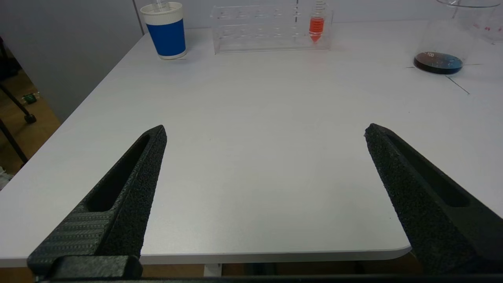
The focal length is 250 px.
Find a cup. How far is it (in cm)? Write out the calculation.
Location: (166, 29)
Endpoints: (148, 31), (184, 28)
Apparent span = sqrt((184 - 148)**2 + (31 - 28)**2) = 36 px
Actual span ~ 6.9 cm
Distance = focal length * actual span / apparent span = 250 * 6.9 / 36 = 47.9 cm
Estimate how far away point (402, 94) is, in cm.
38.6
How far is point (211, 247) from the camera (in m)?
0.223
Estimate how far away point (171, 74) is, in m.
0.475
